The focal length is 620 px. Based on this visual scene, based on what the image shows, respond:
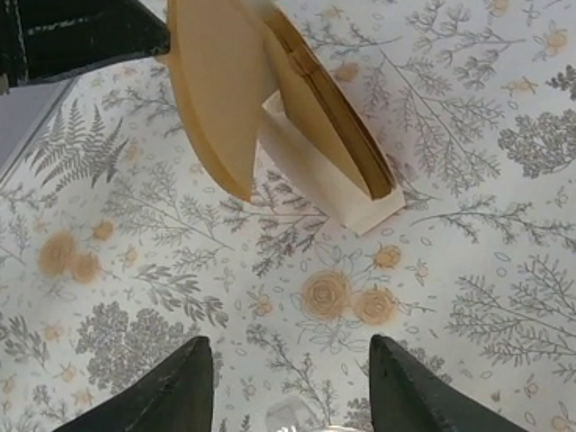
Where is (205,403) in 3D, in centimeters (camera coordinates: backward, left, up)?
(-13.4, 1.8, -4.2)

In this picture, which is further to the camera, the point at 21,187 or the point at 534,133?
the point at 21,187

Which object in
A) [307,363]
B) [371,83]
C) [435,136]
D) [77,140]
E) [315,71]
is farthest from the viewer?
[77,140]

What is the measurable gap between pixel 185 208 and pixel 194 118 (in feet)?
0.736

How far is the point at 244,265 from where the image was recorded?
0.506 metres

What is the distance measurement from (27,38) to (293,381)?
29.4 cm

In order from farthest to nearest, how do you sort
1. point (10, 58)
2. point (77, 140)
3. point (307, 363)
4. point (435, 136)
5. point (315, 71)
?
point (77, 140) → point (435, 136) → point (307, 363) → point (315, 71) → point (10, 58)

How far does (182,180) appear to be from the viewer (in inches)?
22.21

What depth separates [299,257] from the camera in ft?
1.608

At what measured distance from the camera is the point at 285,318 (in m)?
0.475

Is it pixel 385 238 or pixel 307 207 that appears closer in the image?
pixel 385 238

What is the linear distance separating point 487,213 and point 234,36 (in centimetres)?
21.7

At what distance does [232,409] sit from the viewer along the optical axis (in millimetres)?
463

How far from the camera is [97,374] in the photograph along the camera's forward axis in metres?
0.522

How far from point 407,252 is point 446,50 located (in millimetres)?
173

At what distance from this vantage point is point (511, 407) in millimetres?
390

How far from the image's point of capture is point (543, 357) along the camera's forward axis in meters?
0.395

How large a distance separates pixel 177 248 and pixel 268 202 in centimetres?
9.1

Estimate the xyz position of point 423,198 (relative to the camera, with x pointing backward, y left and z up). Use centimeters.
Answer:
(-46.9, -10.3, 1.3)

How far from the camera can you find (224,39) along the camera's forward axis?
361 mm

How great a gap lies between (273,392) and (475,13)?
0.344 metres

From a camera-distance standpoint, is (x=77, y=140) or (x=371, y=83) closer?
(x=371, y=83)

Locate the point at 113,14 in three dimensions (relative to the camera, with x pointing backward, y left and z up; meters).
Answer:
(-0.294, 0.081, 0.093)
